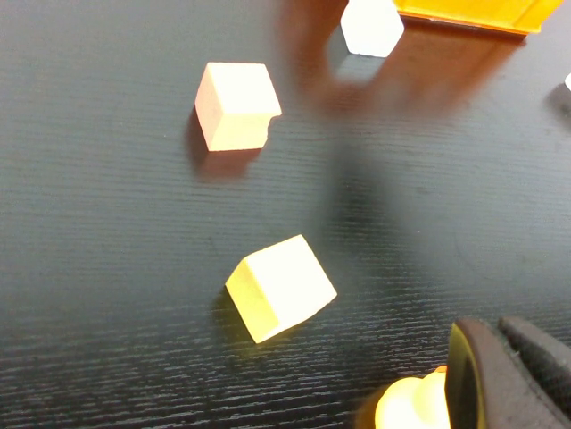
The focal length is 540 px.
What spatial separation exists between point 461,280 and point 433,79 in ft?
0.593

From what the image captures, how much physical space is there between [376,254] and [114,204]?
0.158 metres

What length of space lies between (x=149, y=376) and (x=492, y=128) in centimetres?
33.2

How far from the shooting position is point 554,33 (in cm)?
55.4

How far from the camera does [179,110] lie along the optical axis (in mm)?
336

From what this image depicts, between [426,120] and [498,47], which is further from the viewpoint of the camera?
[498,47]

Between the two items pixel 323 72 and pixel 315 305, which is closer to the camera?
pixel 315 305

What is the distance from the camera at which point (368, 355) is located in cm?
29.9

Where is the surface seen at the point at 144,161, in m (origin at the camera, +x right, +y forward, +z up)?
(-0.079, 0.309, 0.035)

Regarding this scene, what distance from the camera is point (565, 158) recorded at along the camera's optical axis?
45.4 centimetres

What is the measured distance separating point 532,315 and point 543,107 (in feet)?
0.709

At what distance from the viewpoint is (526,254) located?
0.382m

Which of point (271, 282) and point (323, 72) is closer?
point (271, 282)

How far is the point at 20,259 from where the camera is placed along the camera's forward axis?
0.259 metres

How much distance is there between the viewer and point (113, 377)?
24.7 centimetres

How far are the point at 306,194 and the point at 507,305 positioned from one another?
14.9 centimetres

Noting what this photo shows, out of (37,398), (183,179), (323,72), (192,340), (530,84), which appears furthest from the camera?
(530,84)

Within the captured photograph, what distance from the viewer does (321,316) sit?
30.0 cm

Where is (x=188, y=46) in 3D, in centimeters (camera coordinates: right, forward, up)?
(-6.3, 36.6, 11.8)

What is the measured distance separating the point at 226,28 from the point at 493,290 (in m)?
0.258

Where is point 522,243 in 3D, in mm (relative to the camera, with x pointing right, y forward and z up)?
(170, 386, -15)

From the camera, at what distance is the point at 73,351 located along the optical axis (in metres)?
0.247

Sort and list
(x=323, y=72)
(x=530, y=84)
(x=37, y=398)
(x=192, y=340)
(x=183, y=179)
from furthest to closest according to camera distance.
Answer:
1. (x=530, y=84)
2. (x=323, y=72)
3. (x=183, y=179)
4. (x=192, y=340)
5. (x=37, y=398)
